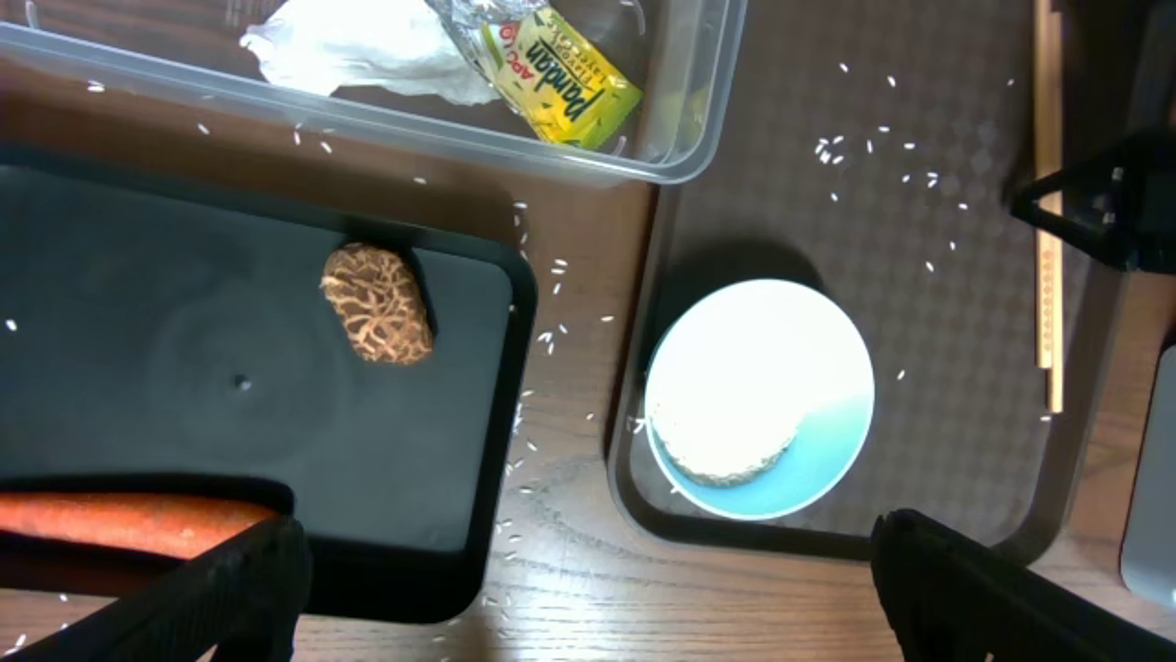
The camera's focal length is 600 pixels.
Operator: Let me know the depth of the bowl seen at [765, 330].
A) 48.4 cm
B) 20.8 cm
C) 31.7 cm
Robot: C
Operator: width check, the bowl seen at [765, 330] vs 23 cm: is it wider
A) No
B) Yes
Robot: A
